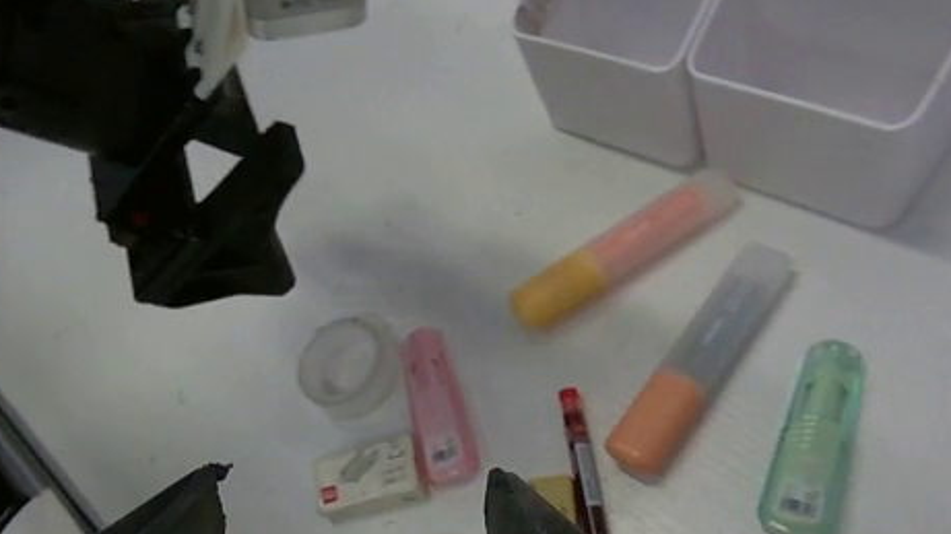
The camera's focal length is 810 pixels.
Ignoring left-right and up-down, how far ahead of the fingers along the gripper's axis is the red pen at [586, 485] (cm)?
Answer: Around 11.3 cm.
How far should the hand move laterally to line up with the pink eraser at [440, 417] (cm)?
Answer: Right 3.2 cm.
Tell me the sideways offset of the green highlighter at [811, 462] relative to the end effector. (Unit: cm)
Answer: Right 17.1 cm.
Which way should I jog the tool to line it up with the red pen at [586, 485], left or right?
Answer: Right.
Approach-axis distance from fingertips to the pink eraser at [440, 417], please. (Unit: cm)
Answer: Around 15.9 cm.
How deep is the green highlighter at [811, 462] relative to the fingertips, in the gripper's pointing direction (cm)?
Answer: Around 9.8 cm.
